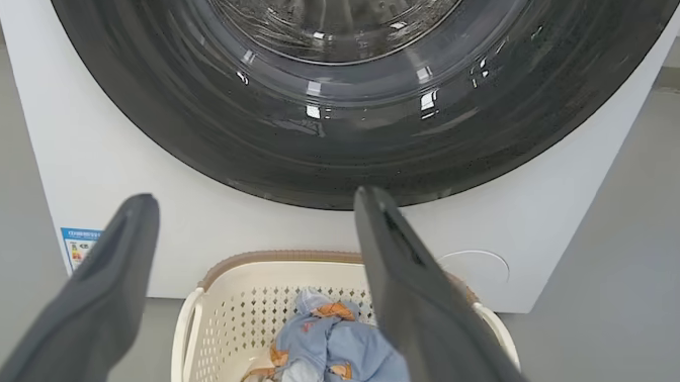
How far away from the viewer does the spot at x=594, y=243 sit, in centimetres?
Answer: Around 83.8 centimetres
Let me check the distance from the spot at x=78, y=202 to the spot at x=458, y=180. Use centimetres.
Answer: Around 37.7 centimetres
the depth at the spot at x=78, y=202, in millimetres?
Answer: Around 497 millimetres
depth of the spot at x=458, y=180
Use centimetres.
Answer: Around 46.4 centimetres
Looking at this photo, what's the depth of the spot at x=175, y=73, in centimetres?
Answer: Around 39.0 centimetres
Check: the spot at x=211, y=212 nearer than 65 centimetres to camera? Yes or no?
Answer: Yes
